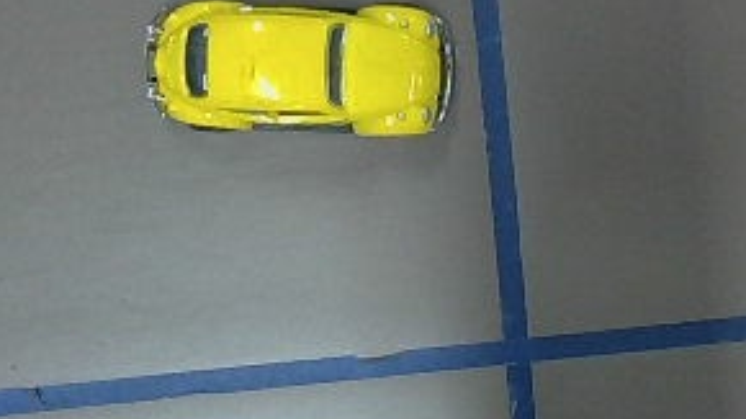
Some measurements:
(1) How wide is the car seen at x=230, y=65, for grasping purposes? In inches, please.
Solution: 1.7 inches
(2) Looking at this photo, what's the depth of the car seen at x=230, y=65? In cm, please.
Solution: 43.3 centimetres
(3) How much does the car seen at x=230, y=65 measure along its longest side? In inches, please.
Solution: 4.5 inches
